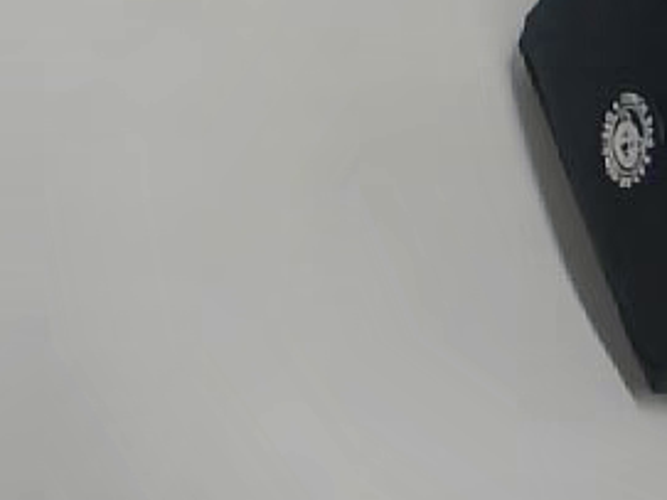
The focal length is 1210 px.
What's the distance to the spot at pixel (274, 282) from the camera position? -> ~0.481 metres
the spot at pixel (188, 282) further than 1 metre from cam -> nope
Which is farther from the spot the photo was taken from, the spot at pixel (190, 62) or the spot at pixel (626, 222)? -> the spot at pixel (190, 62)
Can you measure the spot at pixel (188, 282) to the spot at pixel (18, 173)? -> ~0.103 metres
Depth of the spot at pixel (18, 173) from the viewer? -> ~0.530 metres
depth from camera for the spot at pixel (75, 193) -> ~0.520 metres
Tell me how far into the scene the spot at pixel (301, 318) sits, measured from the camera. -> ~0.469 metres
